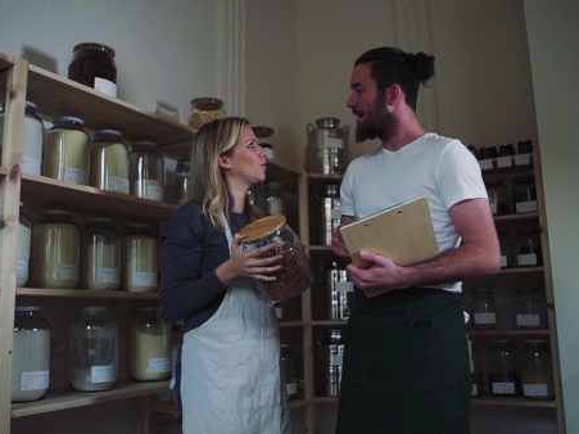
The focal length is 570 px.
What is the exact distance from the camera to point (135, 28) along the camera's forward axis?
2.38m

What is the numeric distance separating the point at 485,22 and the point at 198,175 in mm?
2259

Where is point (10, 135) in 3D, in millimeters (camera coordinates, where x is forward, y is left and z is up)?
(1488, 731, 214)

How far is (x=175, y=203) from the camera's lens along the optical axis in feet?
7.61

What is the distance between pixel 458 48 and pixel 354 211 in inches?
74.9

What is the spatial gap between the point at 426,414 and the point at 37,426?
119 centimetres

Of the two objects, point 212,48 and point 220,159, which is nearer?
point 220,159

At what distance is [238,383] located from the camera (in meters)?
1.39

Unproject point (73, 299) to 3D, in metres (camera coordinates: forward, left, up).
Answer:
(1.97, 0.75, -0.29)

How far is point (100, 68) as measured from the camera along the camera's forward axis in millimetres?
1864

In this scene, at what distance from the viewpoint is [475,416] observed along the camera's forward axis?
2939 millimetres

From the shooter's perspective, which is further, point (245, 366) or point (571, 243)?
point (571, 243)

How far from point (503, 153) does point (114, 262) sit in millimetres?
1857

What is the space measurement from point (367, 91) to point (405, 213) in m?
0.55

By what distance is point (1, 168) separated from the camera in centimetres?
146

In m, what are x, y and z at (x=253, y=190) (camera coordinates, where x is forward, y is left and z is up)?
(2.58, 0.16, 0.12)

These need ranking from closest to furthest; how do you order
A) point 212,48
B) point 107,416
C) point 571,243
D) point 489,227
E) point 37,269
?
point 489,227
point 37,269
point 107,416
point 571,243
point 212,48

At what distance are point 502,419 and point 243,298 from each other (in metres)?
2.01

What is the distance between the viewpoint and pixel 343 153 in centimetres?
304

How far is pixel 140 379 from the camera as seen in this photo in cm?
193

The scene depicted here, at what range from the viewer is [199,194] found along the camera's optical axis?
1596mm

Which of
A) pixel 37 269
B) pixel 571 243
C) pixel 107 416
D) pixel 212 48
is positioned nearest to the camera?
pixel 37 269

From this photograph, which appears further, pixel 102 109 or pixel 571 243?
pixel 571 243
